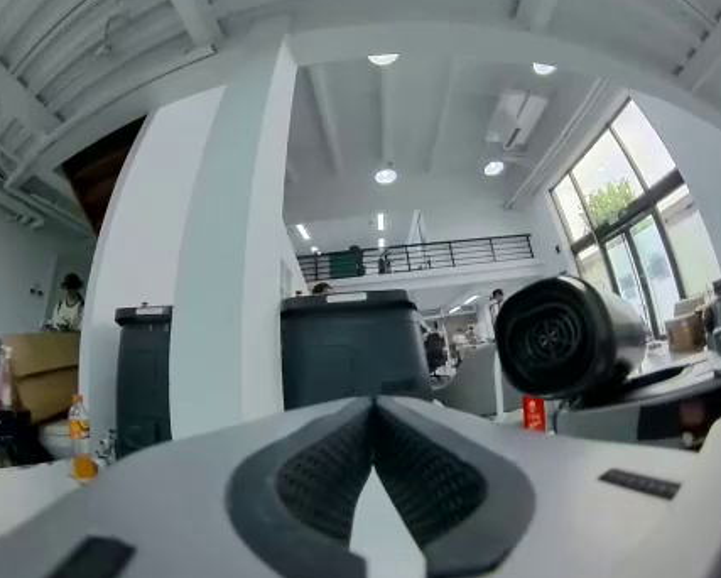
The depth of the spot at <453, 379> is 912 mm.
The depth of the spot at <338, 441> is 85 mm.
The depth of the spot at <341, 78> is 3955 mm.
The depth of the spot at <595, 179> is 4093 mm.
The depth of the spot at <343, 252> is 6799 mm.
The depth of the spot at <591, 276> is 4671 mm.
